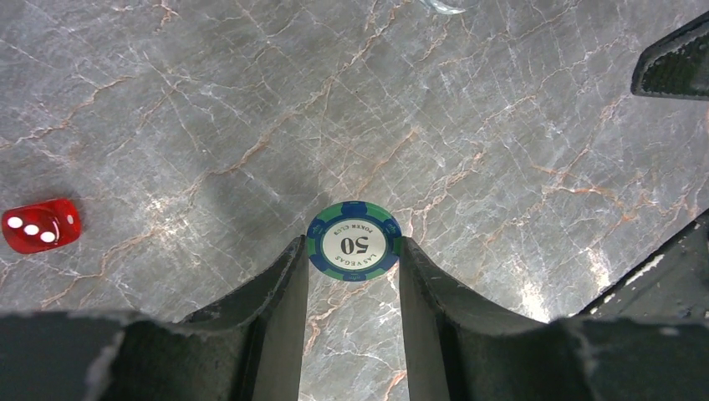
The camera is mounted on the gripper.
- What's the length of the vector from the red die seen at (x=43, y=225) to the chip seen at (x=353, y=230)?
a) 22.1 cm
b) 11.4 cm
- b)
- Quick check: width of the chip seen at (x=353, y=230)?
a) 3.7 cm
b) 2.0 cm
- a)
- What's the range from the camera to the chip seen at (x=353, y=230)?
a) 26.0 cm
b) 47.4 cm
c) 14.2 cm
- c)
